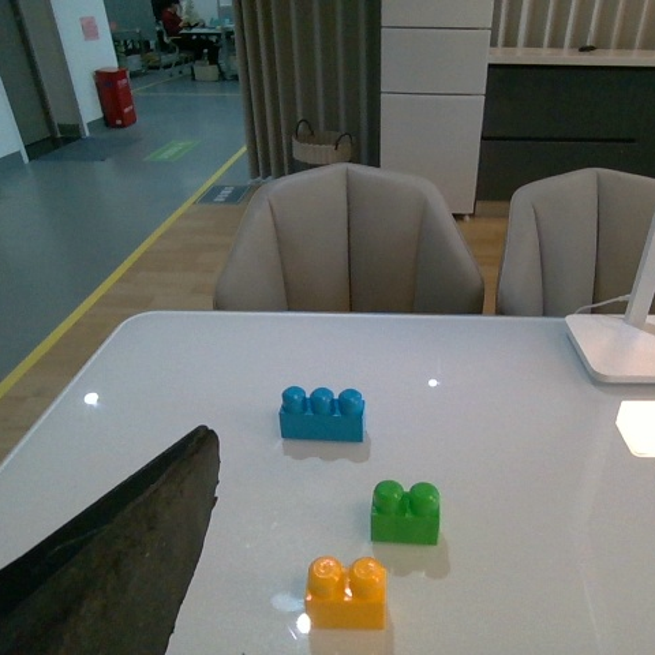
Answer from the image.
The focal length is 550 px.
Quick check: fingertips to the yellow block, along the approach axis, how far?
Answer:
0.187 metres
